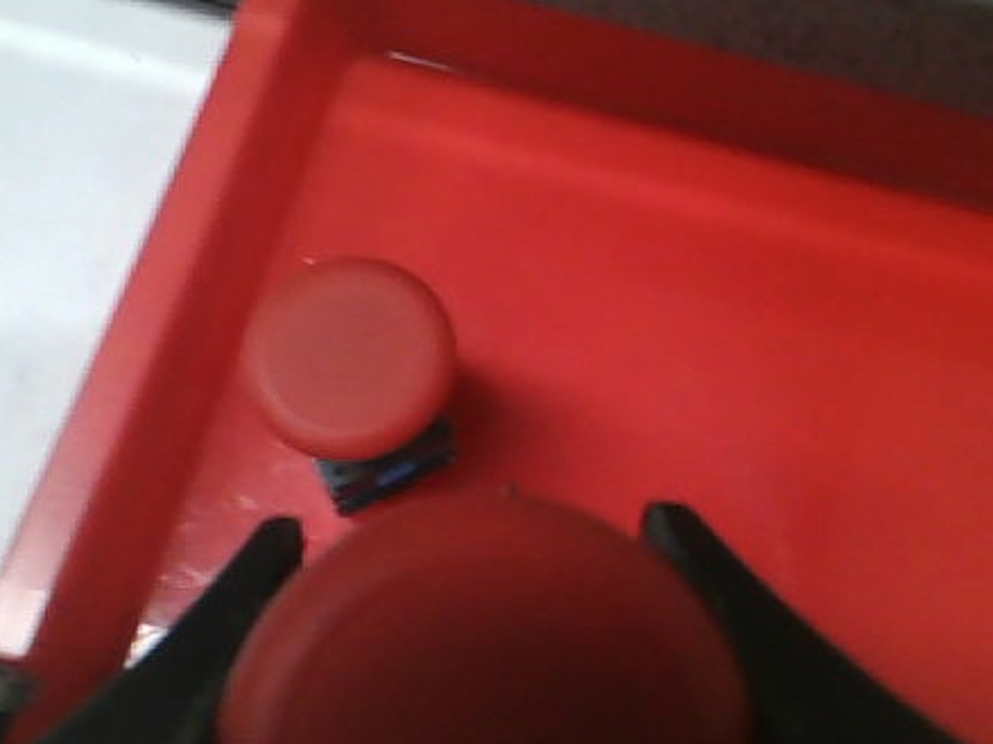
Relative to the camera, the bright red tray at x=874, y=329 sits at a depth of 28.6 centimeters.
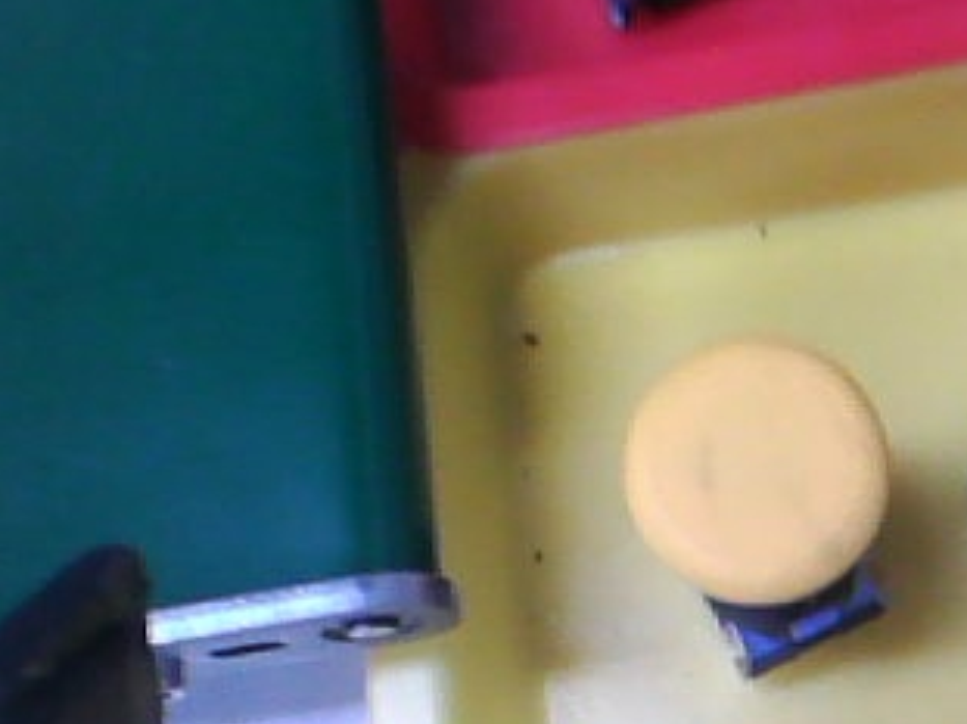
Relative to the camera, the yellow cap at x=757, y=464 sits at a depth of 21.4 centimeters.
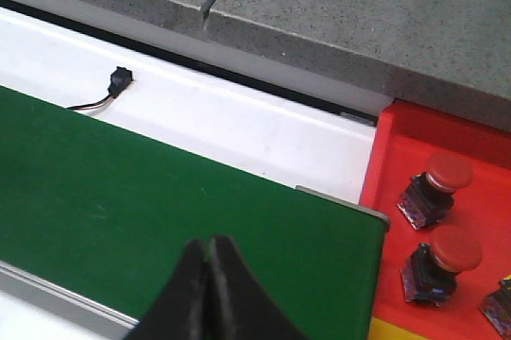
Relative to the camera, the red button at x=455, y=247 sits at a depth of 34.7 centimeters.
